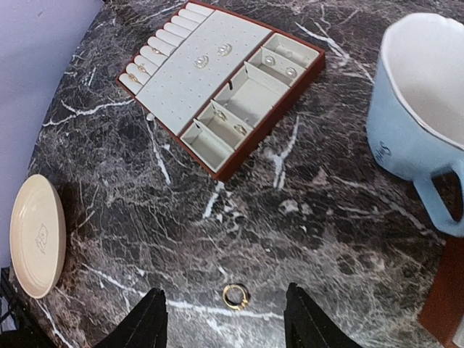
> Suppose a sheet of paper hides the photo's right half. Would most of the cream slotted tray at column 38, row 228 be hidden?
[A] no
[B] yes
A
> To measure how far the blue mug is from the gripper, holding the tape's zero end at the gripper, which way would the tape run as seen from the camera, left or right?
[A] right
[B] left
A
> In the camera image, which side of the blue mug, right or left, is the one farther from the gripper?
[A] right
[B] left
A
